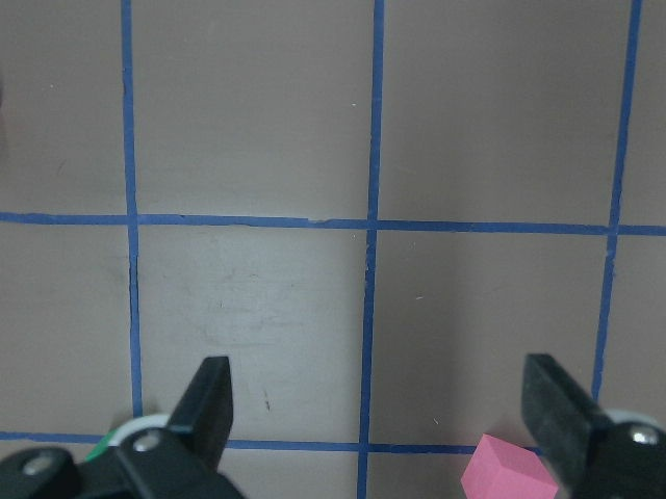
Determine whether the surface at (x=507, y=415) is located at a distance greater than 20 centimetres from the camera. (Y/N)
Y
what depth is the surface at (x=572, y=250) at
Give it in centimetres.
around 48.1 centimetres
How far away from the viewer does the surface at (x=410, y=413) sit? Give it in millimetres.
around 505 millimetres
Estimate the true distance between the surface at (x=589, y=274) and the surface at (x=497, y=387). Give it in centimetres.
around 14.6 centimetres
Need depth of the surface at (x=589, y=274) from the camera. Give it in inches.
around 19.0 inches
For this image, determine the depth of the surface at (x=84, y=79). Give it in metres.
around 0.461 metres
